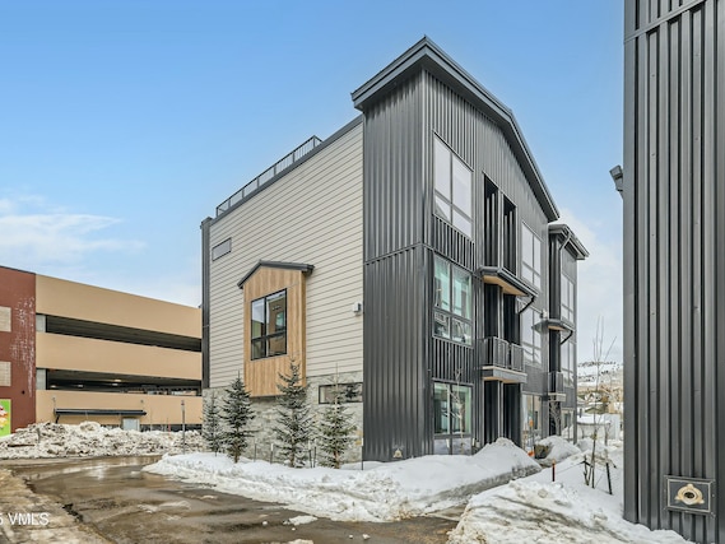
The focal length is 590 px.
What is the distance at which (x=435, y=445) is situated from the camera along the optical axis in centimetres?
1420

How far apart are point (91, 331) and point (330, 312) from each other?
1052 inches

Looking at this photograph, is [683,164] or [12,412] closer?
[683,164]

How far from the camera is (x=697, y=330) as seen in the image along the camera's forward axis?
6613 millimetres

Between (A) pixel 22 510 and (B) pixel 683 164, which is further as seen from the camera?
(A) pixel 22 510

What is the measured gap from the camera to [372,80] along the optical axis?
1572 centimetres

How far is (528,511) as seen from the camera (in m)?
7.14

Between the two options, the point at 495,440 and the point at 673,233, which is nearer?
the point at 673,233

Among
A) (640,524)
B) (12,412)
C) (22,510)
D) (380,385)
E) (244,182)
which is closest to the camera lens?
(640,524)

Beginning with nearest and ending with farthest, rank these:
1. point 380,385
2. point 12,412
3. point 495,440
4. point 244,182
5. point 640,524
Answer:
point 640,524
point 380,385
point 495,440
point 244,182
point 12,412

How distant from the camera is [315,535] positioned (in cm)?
862

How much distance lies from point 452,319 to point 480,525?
846 cm

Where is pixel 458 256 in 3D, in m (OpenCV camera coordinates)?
(2.61, -0.42, 16.13)

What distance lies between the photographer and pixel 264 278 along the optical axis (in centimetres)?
1996

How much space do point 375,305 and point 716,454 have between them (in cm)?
968

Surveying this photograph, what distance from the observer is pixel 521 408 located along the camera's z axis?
21326 mm

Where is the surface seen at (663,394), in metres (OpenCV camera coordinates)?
(3.44, 1.40, 6.76)

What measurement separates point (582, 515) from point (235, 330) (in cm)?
1683

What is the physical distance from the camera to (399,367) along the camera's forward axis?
47.1ft

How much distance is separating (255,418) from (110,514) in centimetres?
898

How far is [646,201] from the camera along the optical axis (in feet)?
23.6

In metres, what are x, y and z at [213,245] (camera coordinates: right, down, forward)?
(-6.12, -1.10, 24.32)

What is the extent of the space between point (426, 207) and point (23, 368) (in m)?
27.0
